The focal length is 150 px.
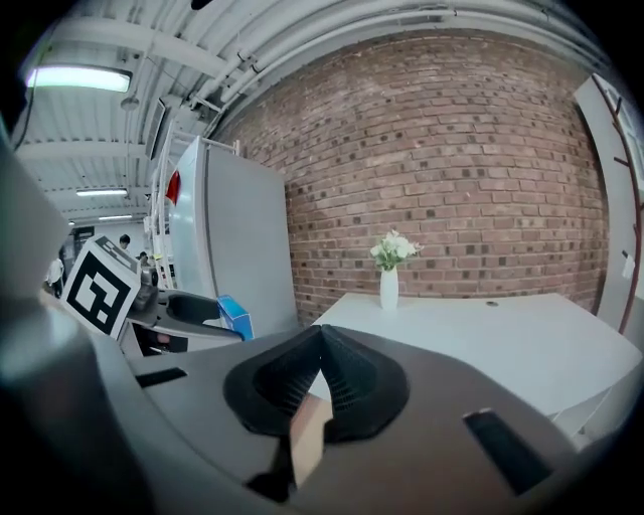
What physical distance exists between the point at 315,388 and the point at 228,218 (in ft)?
2.191

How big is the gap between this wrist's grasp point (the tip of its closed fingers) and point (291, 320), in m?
0.953

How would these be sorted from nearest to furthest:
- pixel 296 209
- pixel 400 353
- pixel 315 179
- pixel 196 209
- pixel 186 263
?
pixel 400 353
pixel 196 209
pixel 186 263
pixel 315 179
pixel 296 209

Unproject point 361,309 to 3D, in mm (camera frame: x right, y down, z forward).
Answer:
(173, 247, 650)

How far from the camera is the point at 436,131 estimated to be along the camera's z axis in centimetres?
52.1

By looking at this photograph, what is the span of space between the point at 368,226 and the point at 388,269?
0.279 m

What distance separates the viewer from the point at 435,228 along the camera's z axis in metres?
0.614

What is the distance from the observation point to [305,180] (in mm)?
907

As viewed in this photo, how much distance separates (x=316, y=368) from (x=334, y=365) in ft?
0.068

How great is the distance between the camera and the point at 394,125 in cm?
60.9

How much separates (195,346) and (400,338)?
513 mm

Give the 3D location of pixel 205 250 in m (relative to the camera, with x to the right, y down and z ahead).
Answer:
(-0.439, -0.012, 0.491)

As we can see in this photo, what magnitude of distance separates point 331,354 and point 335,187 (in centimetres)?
85.7

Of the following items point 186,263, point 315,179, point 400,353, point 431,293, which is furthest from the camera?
point 315,179

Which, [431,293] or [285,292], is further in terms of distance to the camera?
[285,292]

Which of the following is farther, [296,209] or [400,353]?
[296,209]

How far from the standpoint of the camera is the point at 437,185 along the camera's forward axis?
0.578 metres

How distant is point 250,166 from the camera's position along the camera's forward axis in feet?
2.186

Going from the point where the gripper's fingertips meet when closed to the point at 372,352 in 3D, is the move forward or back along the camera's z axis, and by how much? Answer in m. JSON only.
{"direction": "back", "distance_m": 0.039}

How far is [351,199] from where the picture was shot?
0.788 meters

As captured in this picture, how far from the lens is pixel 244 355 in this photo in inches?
2.41

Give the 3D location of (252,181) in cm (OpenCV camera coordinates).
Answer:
(-35.6, -36.4, 68.4)

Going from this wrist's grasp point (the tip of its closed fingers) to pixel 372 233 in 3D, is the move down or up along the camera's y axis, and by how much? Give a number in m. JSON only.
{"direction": "up", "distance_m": 0.158}

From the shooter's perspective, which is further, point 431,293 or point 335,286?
point 335,286

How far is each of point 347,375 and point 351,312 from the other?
1.979 feet

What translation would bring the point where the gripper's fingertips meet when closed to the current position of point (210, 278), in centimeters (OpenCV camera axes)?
(-42.4, 3.9, 40.1)

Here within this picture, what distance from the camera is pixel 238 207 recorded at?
2.059ft
